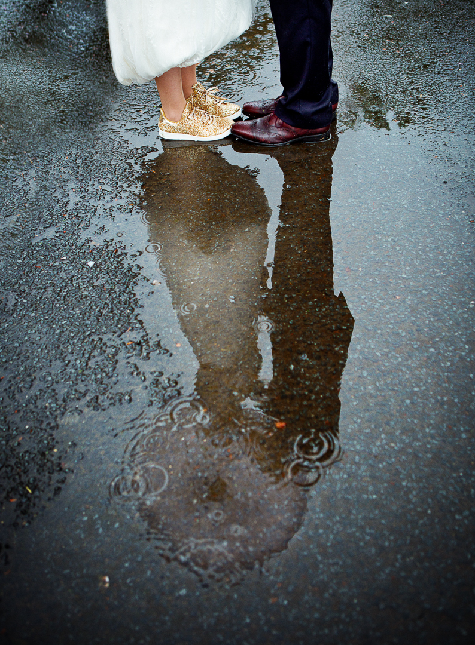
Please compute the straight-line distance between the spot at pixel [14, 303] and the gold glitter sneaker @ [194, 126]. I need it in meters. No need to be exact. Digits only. 0.8
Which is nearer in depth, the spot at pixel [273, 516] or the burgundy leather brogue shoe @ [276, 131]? spot at pixel [273, 516]
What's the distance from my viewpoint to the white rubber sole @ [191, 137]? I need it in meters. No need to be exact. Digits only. 1.7
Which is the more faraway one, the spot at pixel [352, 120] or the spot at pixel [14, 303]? spot at pixel [352, 120]
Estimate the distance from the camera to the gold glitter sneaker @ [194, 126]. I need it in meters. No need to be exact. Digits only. 1.7
